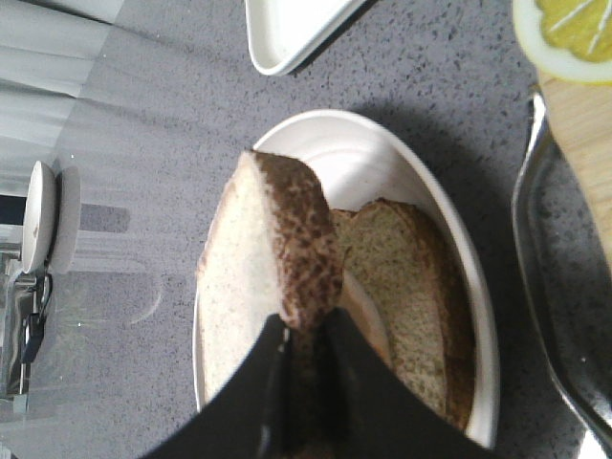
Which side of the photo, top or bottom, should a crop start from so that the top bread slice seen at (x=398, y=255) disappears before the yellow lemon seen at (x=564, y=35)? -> bottom
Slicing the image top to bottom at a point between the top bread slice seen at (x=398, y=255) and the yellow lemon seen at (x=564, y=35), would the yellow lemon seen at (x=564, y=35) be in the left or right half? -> right
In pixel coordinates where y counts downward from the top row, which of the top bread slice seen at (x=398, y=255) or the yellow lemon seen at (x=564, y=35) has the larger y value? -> the top bread slice
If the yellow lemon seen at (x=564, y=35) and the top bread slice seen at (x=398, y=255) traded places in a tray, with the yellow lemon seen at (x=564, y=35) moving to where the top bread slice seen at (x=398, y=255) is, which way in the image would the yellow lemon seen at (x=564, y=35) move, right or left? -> left
